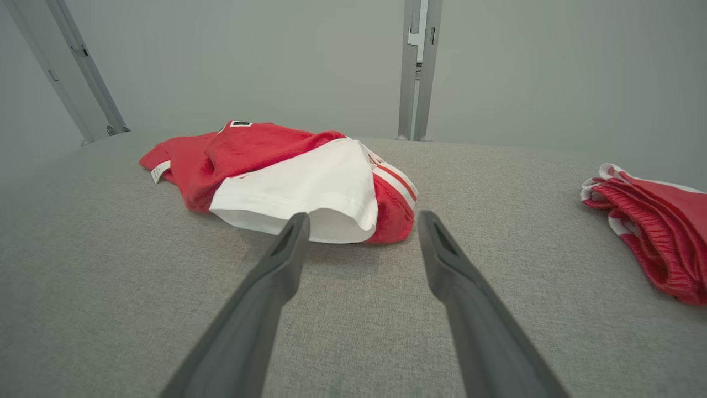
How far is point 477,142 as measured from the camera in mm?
739

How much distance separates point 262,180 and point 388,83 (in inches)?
22.89

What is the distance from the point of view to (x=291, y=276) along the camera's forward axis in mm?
83

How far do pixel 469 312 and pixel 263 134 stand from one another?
255 millimetres

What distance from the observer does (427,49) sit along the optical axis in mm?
639

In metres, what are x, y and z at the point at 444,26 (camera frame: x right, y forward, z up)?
(0.206, 0.605, 0.386)

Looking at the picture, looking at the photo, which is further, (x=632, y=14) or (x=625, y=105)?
(x=625, y=105)

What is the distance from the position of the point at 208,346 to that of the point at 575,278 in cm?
26.8

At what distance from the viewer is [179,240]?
266 mm

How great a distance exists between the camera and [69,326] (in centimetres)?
20.6

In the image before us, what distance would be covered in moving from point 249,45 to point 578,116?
0.85m

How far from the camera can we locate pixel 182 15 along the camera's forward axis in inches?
27.23

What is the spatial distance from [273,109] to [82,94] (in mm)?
624

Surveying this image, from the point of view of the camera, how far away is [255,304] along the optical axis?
6.8cm

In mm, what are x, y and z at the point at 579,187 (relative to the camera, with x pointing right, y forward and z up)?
(272, 322, 12)

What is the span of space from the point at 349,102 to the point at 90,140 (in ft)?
2.79

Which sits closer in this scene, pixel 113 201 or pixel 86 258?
pixel 86 258

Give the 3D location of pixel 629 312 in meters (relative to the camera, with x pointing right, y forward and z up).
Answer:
(0.205, 0.193, -0.086)

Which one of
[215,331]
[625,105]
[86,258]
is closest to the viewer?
[215,331]

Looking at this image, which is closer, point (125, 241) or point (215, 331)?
point (215, 331)

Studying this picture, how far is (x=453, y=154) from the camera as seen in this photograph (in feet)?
1.32

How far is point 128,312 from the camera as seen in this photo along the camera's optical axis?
0.696 feet

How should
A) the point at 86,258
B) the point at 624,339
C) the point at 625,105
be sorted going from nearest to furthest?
the point at 624,339 < the point at 86,258 < the point at 625,105
